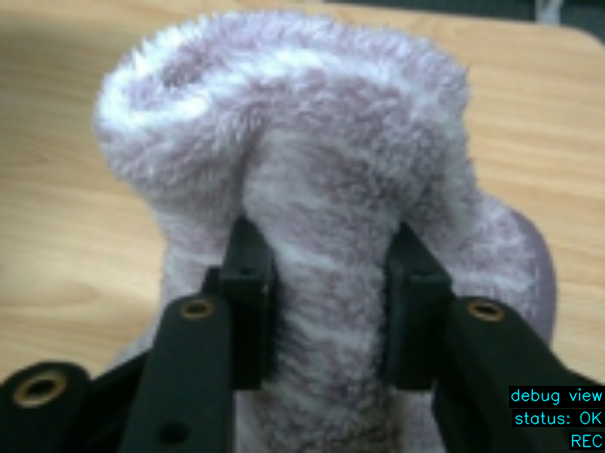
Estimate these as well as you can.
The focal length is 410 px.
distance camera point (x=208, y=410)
~4.8 centimetres
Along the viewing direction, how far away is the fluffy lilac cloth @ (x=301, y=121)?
~8.2 centimetres
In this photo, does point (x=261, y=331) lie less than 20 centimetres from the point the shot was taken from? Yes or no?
yes
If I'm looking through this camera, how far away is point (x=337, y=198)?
~8.4 centimetres
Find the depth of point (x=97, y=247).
~18.0 centimetres
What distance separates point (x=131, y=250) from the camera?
~18.0 centimetres
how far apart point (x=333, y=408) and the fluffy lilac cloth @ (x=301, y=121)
~5.9 centimetres
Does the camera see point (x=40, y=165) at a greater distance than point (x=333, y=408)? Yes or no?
yes
